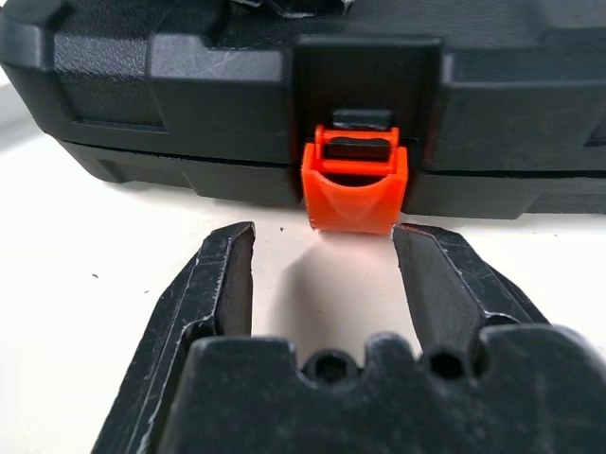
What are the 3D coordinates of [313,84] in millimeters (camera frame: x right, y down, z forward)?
(4, -37, 100)

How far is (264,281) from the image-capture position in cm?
12.0

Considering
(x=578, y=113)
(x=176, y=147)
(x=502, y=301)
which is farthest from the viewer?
(x=176, y=147)

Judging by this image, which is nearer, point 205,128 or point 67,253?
point 205,128

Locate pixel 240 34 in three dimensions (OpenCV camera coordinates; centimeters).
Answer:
(-1.6, -4.9, 9.7)

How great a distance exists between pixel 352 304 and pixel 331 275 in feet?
0.038

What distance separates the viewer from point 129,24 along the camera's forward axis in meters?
0.104

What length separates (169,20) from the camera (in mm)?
100

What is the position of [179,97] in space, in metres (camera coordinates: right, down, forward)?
(-0.032, -0.033, 0.099)

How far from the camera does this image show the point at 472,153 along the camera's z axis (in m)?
0.097

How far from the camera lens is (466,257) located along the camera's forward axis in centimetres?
7.8

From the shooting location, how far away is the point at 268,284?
119 mm

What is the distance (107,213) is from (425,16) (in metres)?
0.122

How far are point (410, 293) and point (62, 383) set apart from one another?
3.95 inches

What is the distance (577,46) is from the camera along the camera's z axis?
0.084 m

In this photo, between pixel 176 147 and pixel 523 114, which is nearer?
pixel 523 114

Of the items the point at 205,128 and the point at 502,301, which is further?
the point at 205,128

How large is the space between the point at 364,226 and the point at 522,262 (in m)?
0.050

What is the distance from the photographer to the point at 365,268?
0.119m

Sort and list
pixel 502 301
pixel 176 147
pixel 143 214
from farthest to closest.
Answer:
pixel 143 214, pixel 176 147, pixel 502 301

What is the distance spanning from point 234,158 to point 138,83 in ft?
0.106

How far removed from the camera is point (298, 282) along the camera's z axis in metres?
0.118
